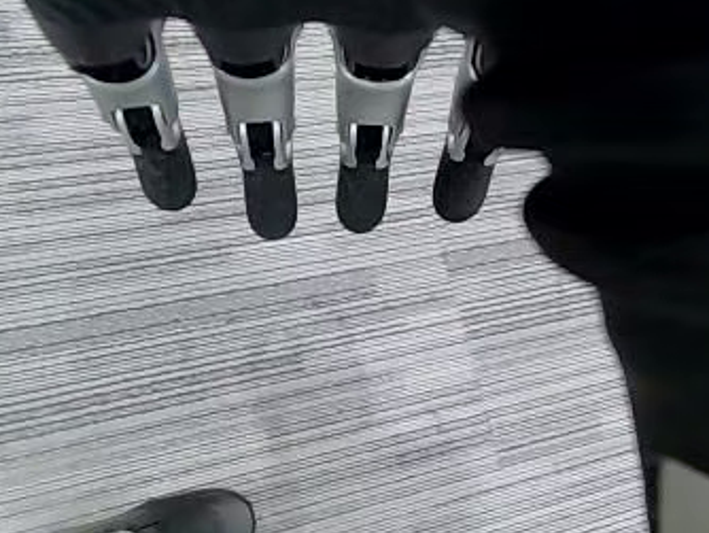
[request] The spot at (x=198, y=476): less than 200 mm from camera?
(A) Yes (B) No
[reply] B
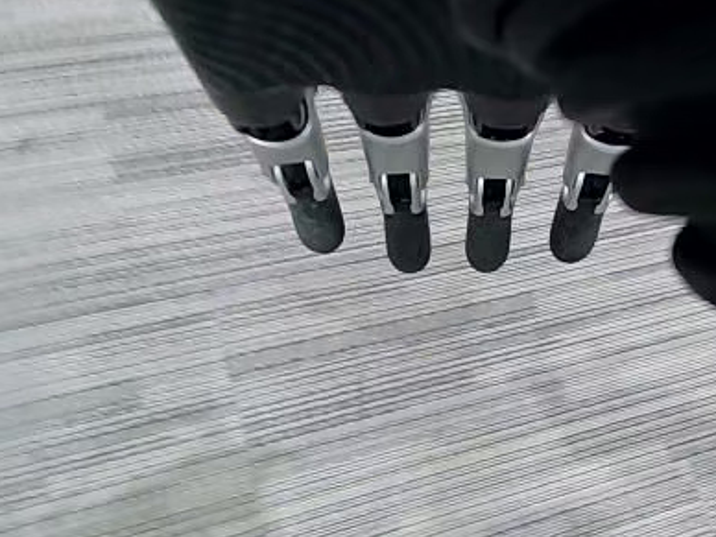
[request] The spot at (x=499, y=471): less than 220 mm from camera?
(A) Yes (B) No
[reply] B
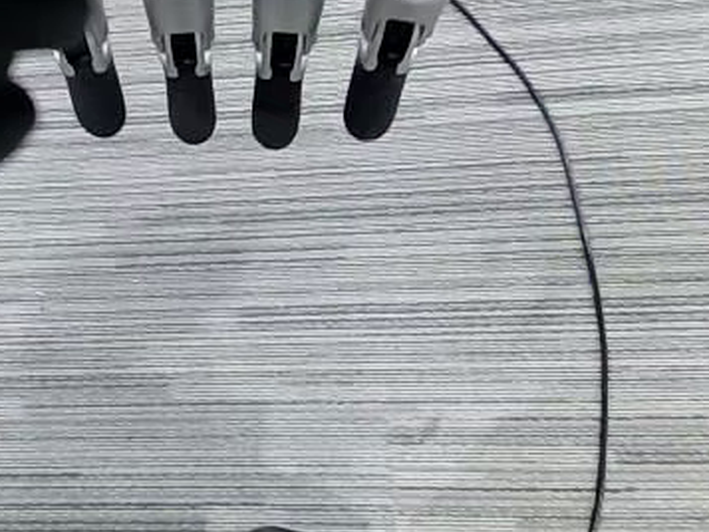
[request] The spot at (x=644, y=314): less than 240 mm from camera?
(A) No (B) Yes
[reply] A
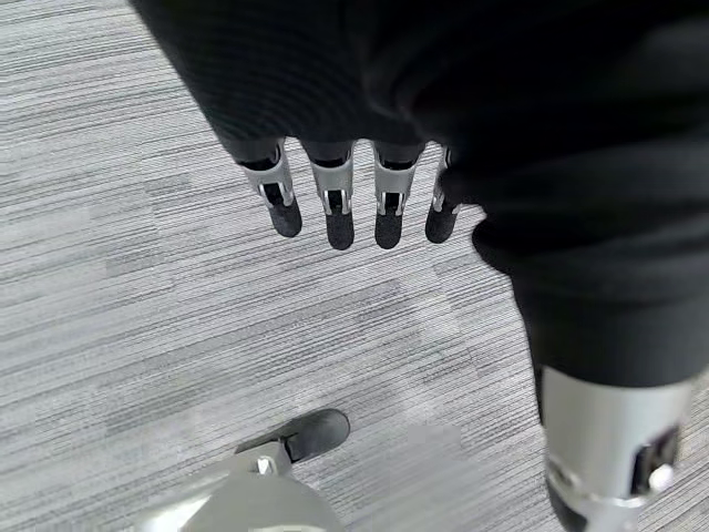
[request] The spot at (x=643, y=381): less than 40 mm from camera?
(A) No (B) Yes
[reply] A
